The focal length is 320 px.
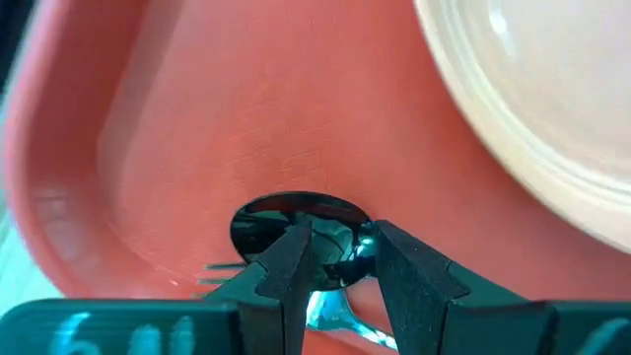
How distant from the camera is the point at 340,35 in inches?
5.07

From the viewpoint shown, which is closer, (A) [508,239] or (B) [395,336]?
(B) [395,336]

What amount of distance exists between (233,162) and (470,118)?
95mm

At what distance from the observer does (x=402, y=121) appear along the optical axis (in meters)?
0.13

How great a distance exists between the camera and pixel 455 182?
137mm

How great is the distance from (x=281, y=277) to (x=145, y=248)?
10.2 cm

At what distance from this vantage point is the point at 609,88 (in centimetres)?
12.6

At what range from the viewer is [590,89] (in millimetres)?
126

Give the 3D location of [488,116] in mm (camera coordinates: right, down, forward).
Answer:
(65, -24, 121)

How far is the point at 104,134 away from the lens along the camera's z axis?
133 mm

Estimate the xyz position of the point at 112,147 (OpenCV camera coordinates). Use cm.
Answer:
(-8.7, -1.4, 13.4)

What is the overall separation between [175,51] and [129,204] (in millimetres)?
68

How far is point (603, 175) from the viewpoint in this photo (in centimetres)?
12.9

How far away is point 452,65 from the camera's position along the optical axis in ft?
0.39
